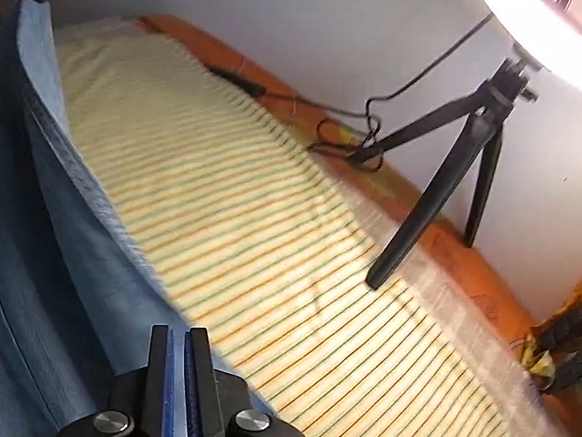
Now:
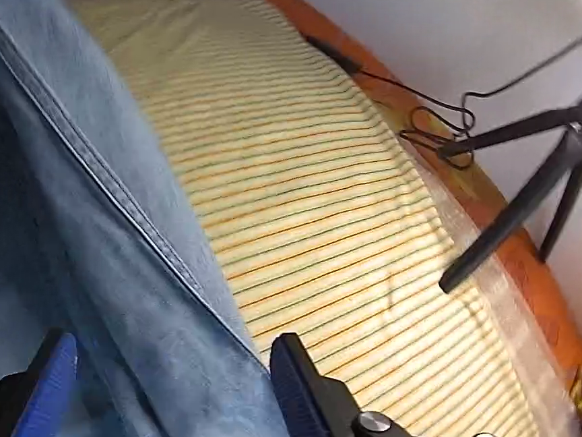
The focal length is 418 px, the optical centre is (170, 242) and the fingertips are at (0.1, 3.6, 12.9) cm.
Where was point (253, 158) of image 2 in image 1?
[165, 191]
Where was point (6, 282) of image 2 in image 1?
out of view
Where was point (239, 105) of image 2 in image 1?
[150, 140]
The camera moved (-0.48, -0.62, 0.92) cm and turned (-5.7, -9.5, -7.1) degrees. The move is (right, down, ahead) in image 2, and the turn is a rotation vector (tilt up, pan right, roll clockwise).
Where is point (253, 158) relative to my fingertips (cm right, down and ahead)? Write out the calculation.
In image 1: (165, 191)
Lens distortion: small
Corrected for the turn = (165, 191) rotated by (5.7, 9.5, 7.1) degrees = (244, 151)
Shift in x = 244 - 253 = -9 px, too small to triangulate
Depth ≈ 29.0 cm
Right of the camera ≈ 5.9 cm
Down from the camera ≈ -5.9 cm
From the fingertips = (right, down, depth) - fingertips = (5.9, -5.9, 29.0) - (0.1, 3.6, 12.9) = (5.8, -9.5, 16.1) cm
Would closing now pinch that exact spot? no
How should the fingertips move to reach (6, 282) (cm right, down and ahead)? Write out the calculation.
In image 1: out of view, so can't triangulate
Depth ≈ 22.2 cm
Right of the camera ≈ -9.3 cm
Down from the camera ≈ 2.3 cm
From the fingertips = (right, down, depth) - fingertips = (-9.3, 2.3, 22.2) - (0.1, 3.6, 12.9) = (-9.4, -1.3, 9.3) cm
Would closing now pinch that exact spot? no
